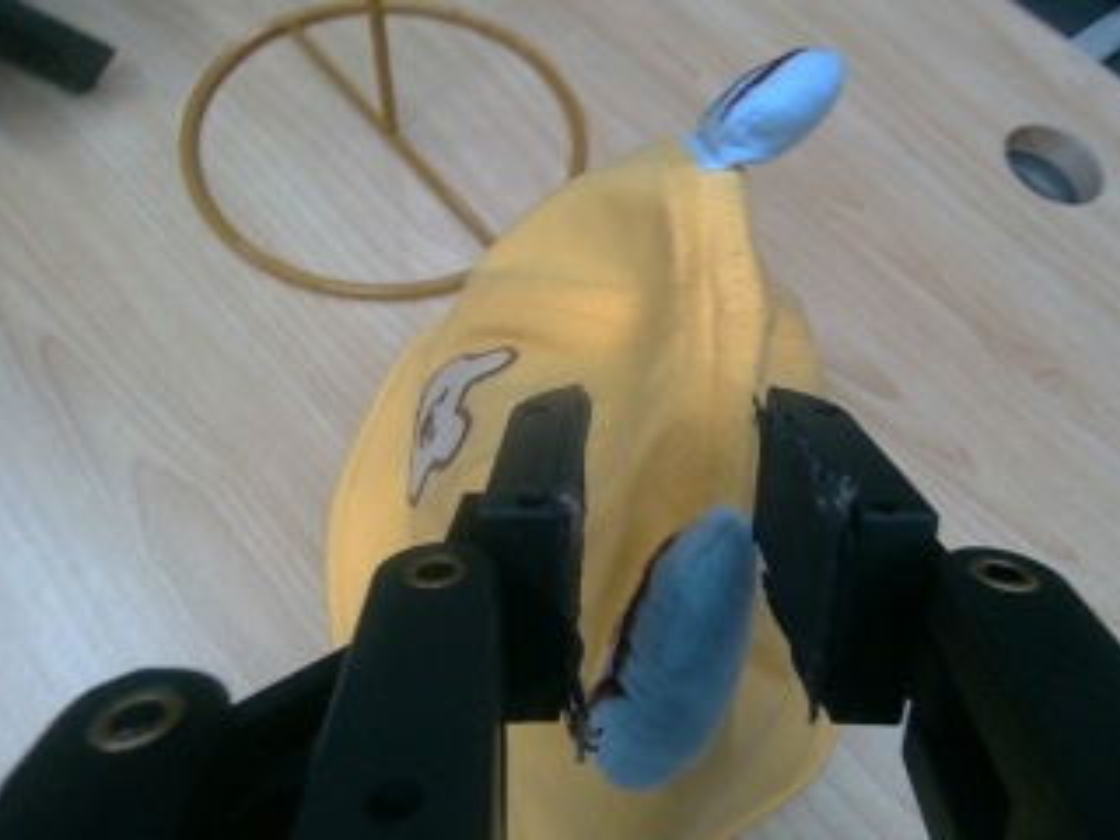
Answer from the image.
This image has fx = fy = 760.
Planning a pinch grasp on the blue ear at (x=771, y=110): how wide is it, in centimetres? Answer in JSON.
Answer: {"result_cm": 2}
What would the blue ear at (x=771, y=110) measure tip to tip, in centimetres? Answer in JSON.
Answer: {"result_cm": 4}
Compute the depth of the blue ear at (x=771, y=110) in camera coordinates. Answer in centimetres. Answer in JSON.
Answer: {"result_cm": 15}
